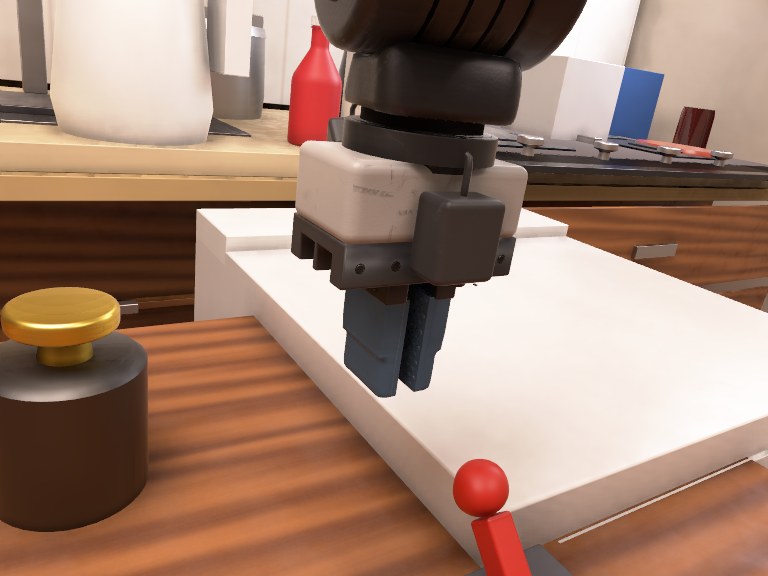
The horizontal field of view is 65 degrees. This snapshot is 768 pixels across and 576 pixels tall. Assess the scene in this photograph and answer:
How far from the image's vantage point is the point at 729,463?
1.641 ft

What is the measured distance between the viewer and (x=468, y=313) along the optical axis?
637mm

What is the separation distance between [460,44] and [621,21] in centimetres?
255.2

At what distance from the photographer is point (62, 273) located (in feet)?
3.386

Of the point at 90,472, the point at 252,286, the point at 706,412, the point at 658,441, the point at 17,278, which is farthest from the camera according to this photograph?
the point at 17,278

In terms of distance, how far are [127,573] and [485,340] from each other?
360mm

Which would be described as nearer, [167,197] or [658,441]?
[658,441]

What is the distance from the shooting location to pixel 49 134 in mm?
868

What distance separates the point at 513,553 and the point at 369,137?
206 millimetres

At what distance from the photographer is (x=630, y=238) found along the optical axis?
4.563 ft

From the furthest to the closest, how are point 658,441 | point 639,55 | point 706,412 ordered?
point 639,55, point 706,412, point 658,441

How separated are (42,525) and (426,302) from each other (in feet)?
0.834

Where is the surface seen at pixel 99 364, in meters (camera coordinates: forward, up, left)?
(0.347, -0.044, 0.164)

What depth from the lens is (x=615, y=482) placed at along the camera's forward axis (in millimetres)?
406

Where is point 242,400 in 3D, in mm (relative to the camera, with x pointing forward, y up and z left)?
(497, -93, 117)

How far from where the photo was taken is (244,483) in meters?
0.402

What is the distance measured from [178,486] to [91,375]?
102 millimetres

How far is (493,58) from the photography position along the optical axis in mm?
243

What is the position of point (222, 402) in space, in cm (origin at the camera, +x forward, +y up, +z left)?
(49.0, -9.3, 13.2)

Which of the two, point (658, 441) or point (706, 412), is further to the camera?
point (706, 412)

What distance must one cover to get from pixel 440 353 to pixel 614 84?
1.409 metres

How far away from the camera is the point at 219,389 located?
50.8 cm

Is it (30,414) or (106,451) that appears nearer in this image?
(30,414)
